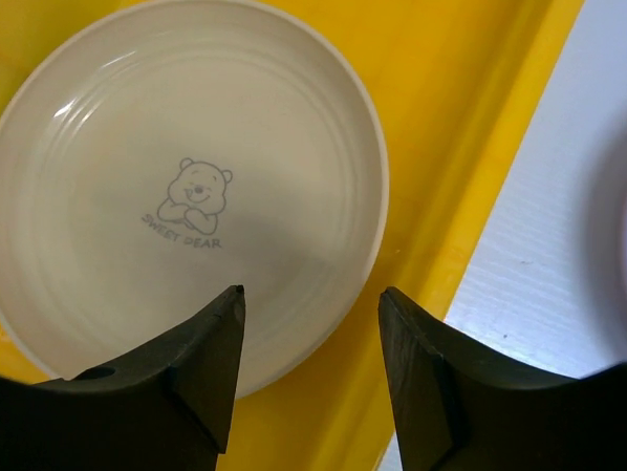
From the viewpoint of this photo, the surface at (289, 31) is 0.200 meters away.
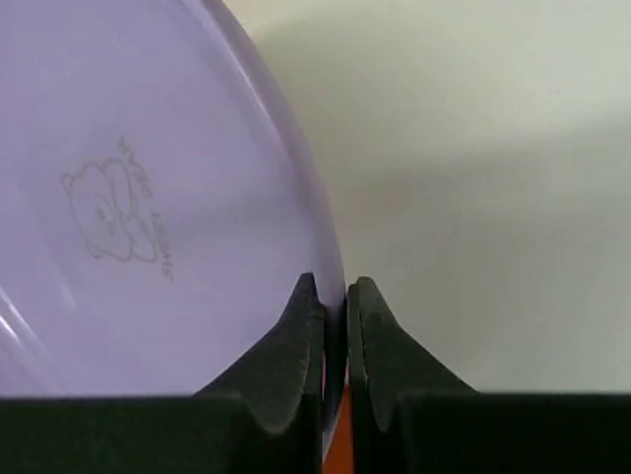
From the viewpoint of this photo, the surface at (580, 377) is 0.252 meters away.
